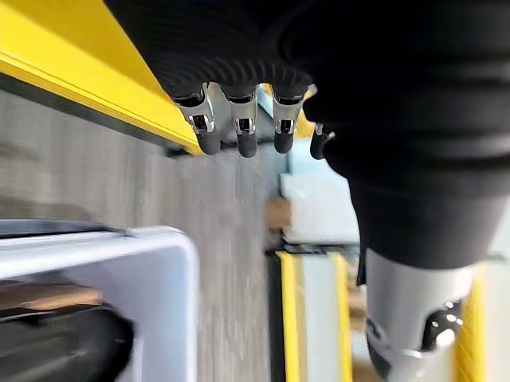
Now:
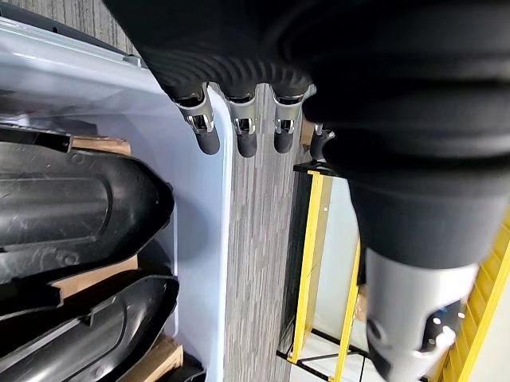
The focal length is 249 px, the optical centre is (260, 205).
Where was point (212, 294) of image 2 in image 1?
out of view
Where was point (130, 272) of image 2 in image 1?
out of view
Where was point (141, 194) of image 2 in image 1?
[106, 339]
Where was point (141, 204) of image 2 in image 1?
[106, 350]
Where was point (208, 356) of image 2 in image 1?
out of view
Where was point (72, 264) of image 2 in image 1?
out of view
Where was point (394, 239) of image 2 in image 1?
on the gripper
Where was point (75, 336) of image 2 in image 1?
out of view
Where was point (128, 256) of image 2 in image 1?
out of view
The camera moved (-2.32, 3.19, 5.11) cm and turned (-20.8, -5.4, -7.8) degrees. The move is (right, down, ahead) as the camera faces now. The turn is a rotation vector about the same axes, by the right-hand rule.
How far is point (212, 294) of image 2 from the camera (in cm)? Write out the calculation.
Match in image 1: out of view, so can't triangulate
Depth by eye ≈ 39.1 cm
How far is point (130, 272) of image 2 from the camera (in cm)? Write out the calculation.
Match in image 1: out of view, so can't triangulate
Depth by eye ≈ 33.5 cm
